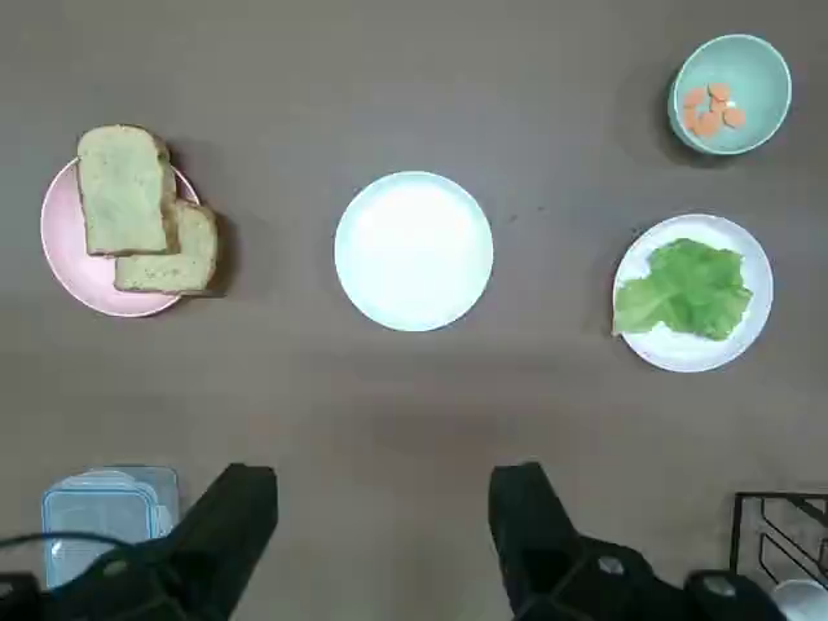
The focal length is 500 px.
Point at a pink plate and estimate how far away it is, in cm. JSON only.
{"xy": [87, 277], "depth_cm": 61.1}
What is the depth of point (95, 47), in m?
0.586
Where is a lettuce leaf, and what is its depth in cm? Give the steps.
Position in the image: (694, 291)
Edges: (624, 284), (750, 292)
Apparent span = √((750 - 624)² + (292 - 284)²) = 126 px
Physical span ≈ 14.7 cm
Distance = focal length · physical span / apparent span = 500 · 14.7 / 126 = 58.3 cm
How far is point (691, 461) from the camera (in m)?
0.622
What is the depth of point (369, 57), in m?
0.576
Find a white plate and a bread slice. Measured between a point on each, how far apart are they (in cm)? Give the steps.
White plate: at (412, 246), depth ≈ 59.5 cm
Bread slice: at (124, 174), depth ≈ 55.5 cm
Difference across the image ≈ 33.0 cm
Depth difference = 59.5 - 55.5 = 4.0 cm
Distance = √(difference across the image² + depth difference²) = √(33.0² + 4.0²) = 33.2 cm
